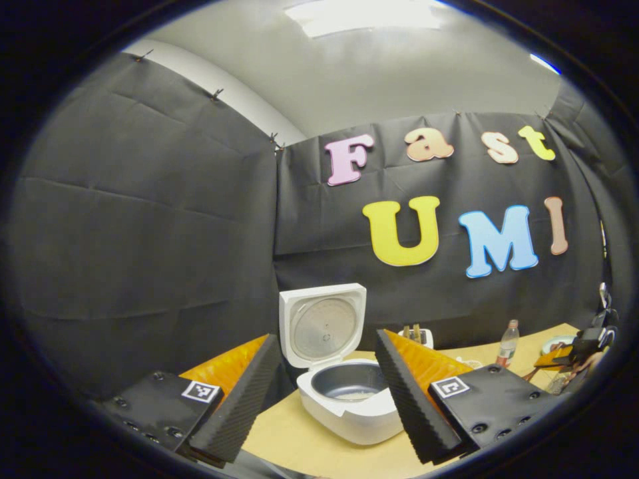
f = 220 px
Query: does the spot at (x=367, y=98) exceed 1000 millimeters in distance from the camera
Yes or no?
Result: Yes.
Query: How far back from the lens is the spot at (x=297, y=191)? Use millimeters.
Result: Approx. 1262 millimeters.
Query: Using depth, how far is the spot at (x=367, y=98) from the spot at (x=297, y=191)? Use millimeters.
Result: Approx. 1968 millimeters.
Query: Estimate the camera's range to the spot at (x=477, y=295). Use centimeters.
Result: Approx. 69.0 centimeters.
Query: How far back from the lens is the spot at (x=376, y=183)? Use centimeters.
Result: Approx. 101.8 centimeters.
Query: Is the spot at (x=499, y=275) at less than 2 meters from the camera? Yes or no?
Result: Yes.
